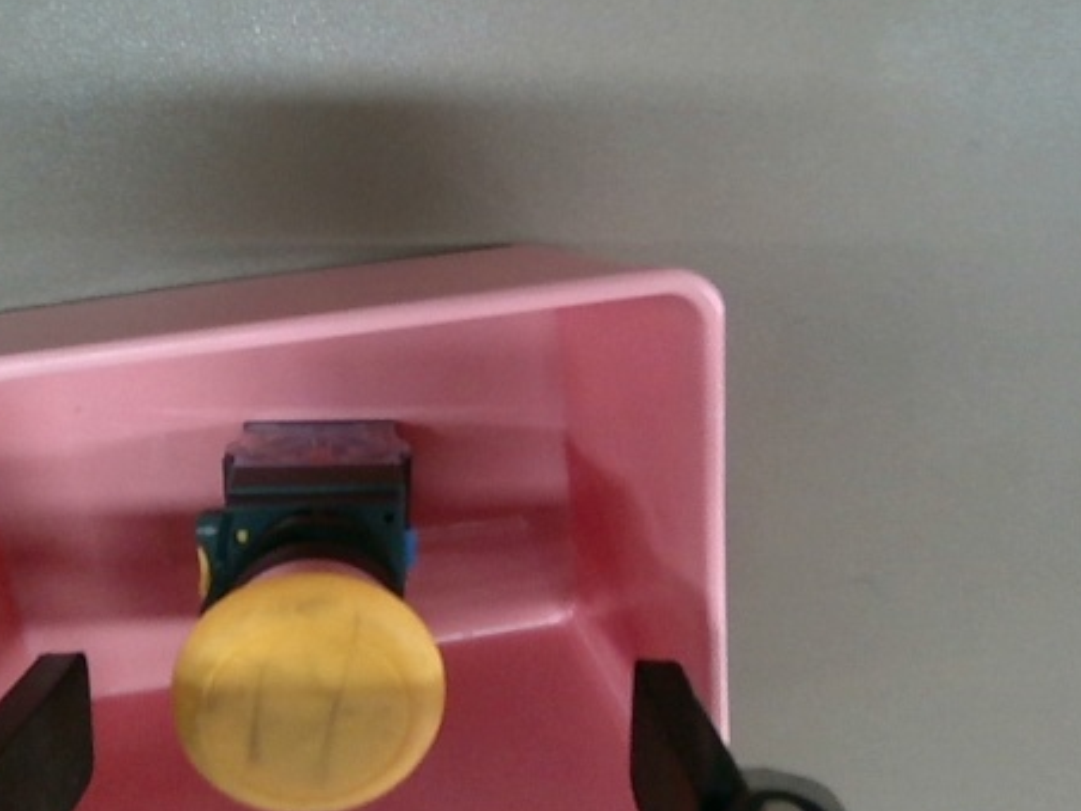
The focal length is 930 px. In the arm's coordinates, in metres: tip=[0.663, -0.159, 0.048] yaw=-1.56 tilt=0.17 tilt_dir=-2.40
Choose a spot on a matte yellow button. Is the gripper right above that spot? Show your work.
Matte yellow button: pixel (311, 678)
Where the gripper would land: (370, 683)
Offset right in the picture ≈ -0.010 m
Offset up in the picture ≈ 0.023 m
Picture right, in the arm's axes = (cos(yaw), sin(yaw)) = (cos(-1.56), sin(-1.56)) = (0.011, -1.000)
Picture up, in the arm's axes = (-sin(yaw), cos(yaw)) = (1.000, 0.011)
Move = offset right · picture right + offset up · picture up = -0.010 · (0.011, -1.000) + 0.023 · (1.000, 0.011) = (0.023, 0.010) m
Target = tip + move = (0.663, -0.159) + (0.023, 0.010) = (0.686, -0.149) m
Distance to move = √(0.023² + 0.010²) = 0.025 m
Lined up (within 0.02 m)? 0.025 ≥ 0.02, so no
